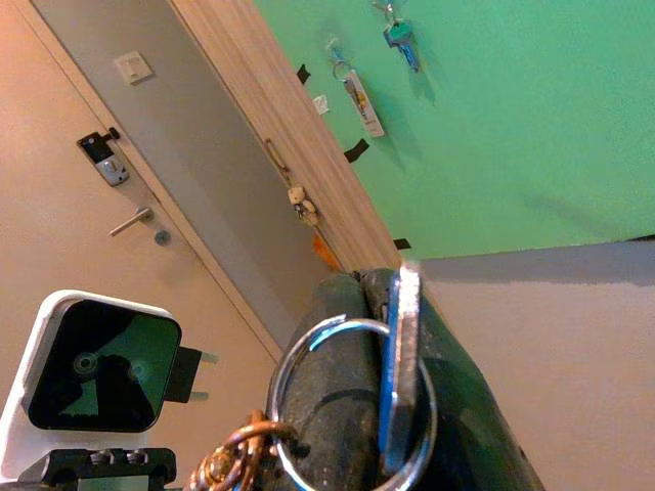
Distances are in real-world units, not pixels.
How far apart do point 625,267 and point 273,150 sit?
84.3cm

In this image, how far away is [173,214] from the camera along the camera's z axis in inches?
47.09

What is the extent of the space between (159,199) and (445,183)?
3.044 ft

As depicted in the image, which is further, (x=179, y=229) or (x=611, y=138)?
(x=179, y=229)

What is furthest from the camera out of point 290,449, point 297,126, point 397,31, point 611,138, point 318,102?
point 297,126

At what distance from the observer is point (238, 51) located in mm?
930

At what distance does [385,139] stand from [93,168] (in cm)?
90.9

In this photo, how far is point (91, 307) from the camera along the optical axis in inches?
6.53

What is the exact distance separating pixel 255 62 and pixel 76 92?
536 mm

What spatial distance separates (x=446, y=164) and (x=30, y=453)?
0.430 m

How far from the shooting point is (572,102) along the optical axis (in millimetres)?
318

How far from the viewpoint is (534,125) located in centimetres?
35.3

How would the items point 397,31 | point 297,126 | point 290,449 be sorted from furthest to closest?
point 297,126, point 397,31, point 290,449

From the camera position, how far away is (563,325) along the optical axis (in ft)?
1.643

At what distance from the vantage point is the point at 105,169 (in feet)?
3.653

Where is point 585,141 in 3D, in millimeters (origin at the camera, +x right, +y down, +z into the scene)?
(204, -78, 327)

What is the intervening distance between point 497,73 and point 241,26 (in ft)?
2.220

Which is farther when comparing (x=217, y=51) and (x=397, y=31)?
(x=217, y=51)

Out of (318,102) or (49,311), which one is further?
(318,102)

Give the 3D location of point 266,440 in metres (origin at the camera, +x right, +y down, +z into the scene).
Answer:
(-0.010, 0.031, 0.064)

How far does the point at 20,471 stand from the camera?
15.3 centimetres

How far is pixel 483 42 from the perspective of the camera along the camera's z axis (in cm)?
34.5

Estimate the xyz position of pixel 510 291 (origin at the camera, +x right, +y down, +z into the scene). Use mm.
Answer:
(238, 66, 540)
